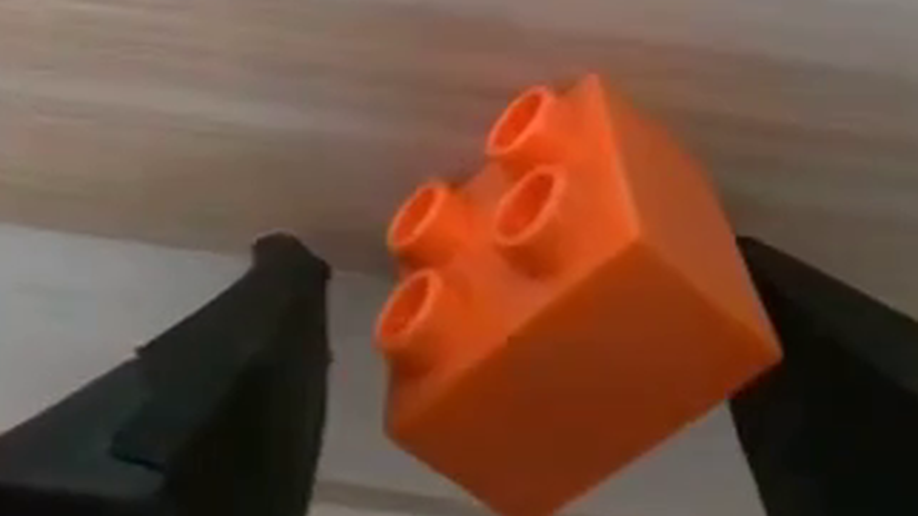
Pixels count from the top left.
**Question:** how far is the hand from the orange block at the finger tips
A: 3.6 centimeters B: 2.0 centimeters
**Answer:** A: 3.6 centimeters

